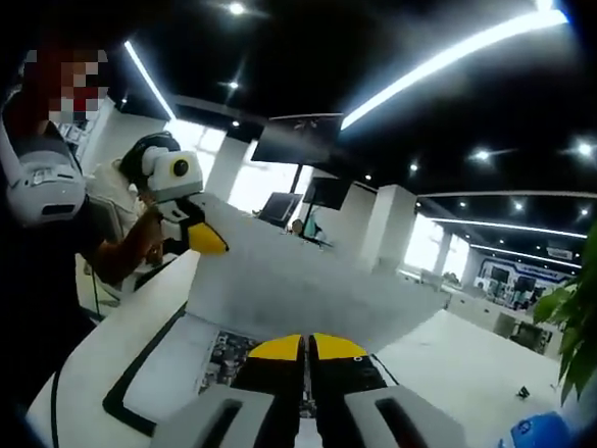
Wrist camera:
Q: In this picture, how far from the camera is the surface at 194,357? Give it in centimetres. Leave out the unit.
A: 17.4
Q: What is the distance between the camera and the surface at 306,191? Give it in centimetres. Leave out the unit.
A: 257.1
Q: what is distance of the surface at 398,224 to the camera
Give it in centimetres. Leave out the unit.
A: 455.7
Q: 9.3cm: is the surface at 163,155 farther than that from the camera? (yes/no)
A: yes
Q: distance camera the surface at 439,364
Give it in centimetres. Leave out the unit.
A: 28.3
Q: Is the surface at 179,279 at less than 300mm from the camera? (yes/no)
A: no
